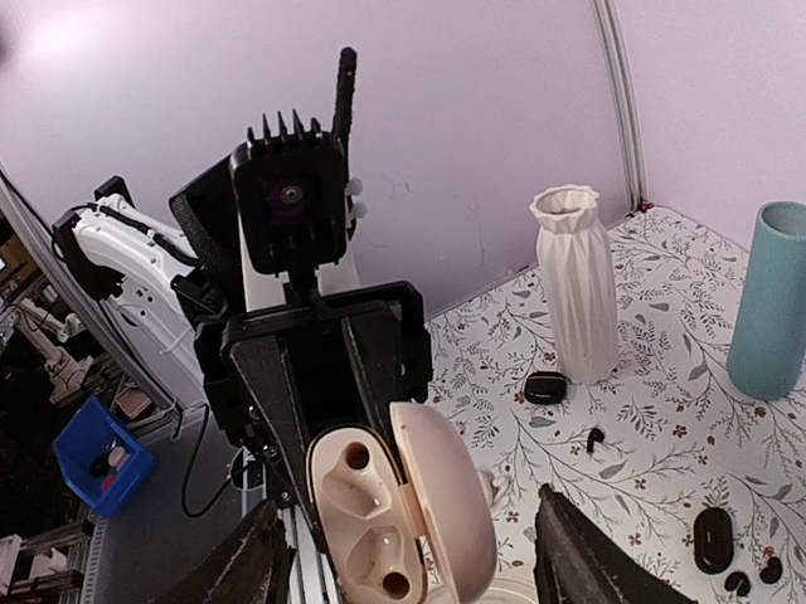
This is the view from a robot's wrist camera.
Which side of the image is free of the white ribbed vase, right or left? left
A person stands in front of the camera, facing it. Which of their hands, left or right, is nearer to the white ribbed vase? left
